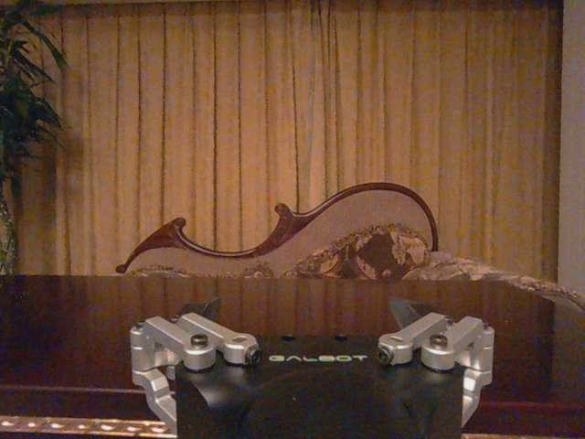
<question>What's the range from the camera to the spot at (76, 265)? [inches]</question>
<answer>roughly 99.1 inches</answer>
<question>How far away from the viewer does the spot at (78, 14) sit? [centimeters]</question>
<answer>roughly 245.5 centimeters</answer>
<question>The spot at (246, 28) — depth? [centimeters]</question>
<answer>roughly 241.0 centimeters</answer>
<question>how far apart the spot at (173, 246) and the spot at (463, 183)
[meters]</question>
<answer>roughly 1.898 meters</answer>
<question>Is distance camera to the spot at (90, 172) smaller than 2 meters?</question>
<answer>no</answer>
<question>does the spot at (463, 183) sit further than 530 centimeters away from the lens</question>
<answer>no</answer>
